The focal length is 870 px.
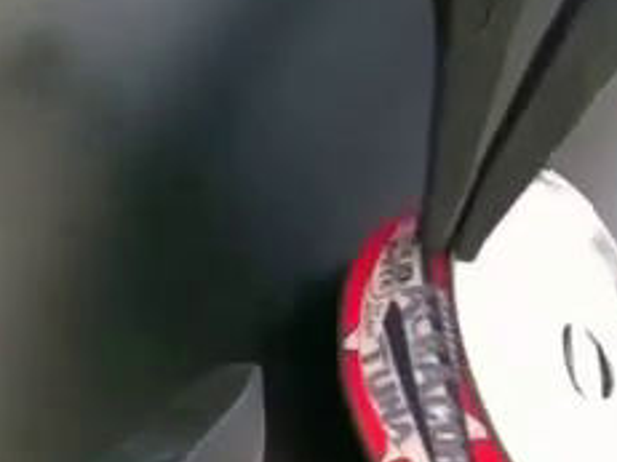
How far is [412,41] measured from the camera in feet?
0.891

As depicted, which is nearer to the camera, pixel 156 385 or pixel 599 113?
pixel 156 385

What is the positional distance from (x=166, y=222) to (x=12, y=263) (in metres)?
0.035

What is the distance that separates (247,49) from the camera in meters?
0.233

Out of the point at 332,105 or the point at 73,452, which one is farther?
the point at 332,105

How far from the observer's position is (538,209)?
19.9cm

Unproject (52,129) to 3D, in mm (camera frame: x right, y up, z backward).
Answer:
(-54, 22, -191)

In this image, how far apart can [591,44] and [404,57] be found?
0.118 m

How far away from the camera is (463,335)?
0.523ft

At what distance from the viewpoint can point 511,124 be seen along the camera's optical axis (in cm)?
15.8

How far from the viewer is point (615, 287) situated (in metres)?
0.207

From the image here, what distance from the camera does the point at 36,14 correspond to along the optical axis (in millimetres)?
203

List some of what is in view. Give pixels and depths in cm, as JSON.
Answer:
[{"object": "tin", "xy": [500, 396], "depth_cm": 16.2}]

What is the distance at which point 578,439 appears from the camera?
0.175 meters

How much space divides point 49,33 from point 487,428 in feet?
0.428

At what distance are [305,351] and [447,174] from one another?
60 mm

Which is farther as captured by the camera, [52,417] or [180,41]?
[180,41]

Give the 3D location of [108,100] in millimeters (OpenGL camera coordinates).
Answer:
(-45, 30, -202)
